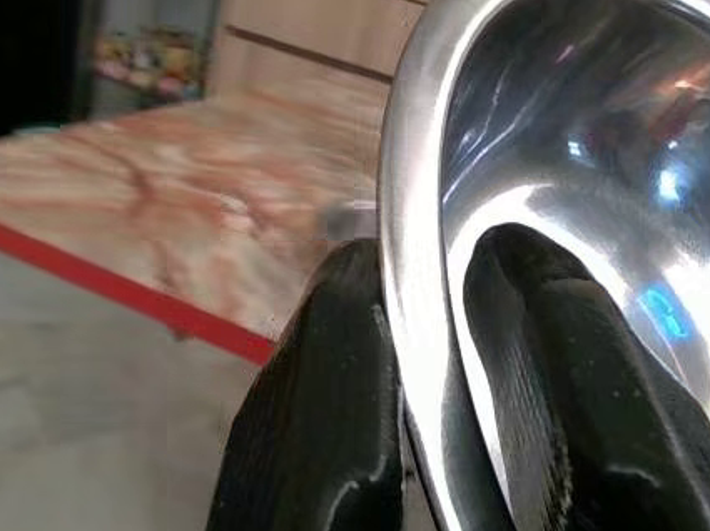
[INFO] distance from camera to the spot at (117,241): 16.2 inches
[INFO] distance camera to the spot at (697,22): 5.9 inches
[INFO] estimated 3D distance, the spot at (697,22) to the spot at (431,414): 5.0 inches
